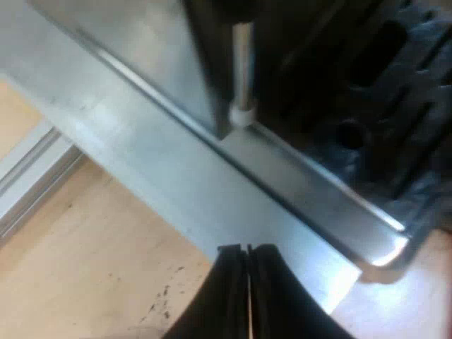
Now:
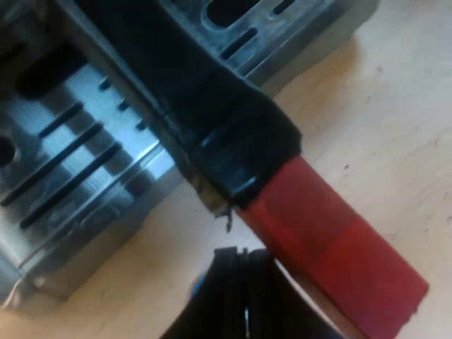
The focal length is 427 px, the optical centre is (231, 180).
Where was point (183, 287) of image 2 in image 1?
out of view
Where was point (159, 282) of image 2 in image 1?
out of view
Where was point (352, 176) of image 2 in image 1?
out of view
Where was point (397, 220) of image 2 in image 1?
out of view
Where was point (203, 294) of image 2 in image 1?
on the gripper
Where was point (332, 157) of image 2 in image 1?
out of view
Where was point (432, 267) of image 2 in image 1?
out of view
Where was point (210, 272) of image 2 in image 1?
on the gripper
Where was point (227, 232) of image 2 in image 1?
out of view
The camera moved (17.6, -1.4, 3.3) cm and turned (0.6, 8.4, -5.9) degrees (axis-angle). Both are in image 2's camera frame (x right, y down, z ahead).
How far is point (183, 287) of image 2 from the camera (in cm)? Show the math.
In image 1: out of view, so can't triangulate
Depth ≈ 28.6 cm
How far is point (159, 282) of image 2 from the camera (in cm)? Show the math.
In image 1: out of view, so can't triangulate
Depth ≈ 28.5 cm
